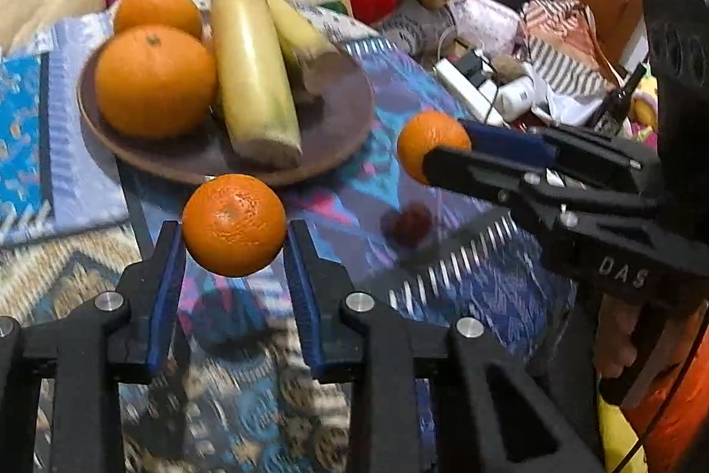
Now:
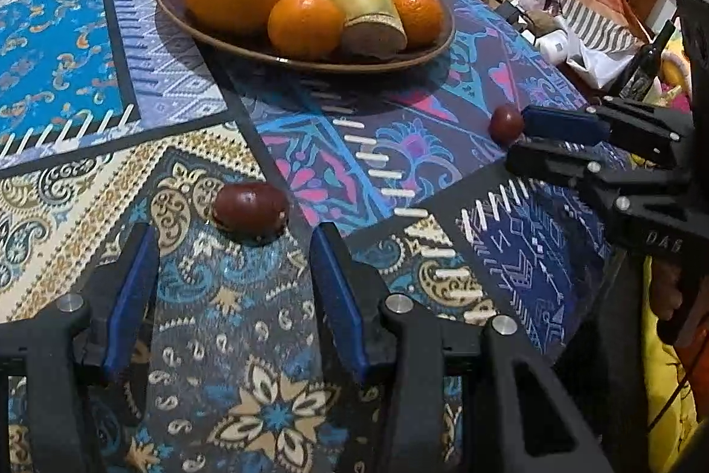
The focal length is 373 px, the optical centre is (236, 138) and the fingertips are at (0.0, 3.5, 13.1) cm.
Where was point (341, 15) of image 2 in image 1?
[236, 127]
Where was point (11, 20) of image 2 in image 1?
out of view
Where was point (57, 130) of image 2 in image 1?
out of view
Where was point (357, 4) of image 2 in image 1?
[251, 117]
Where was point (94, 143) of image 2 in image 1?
[15, 239]
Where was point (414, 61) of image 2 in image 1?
[314, 166]
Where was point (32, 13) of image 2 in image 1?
out of view
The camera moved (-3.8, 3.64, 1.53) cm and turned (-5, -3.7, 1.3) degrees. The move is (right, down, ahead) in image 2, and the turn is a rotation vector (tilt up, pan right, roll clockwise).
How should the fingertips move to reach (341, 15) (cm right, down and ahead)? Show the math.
In image 1: (236, 127)
Lens distortion: too large to triangulate
Depth ≈ 15.7 cm
Right of the camera ≈ 4.8 cm
Down from the camera ≈ -5.5 cm
Offset = (right, down, depth) - fingertips = (4.8, -5.5, 15.7) - (0.0, 3.5, 13.1) = (4.8, -9.0, 2.6) cm
If I closed now, would that point be between the fingertips? no
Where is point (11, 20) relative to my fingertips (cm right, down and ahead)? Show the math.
In image 1: out of view, so can't triangulate
Depth ≈ 21.8 cm
Right of the camera ≈ -15.8 cm
Down from the camera ≈ -8.2 cm
Offset = (right, down, depth) - fingertips = (-15.8, -8.2, 21.8) - (0.0, 3.5, 13.1) = (-15.8, -11.7, 8.7) cm
If I closed now, would that point be between the fingertips? no
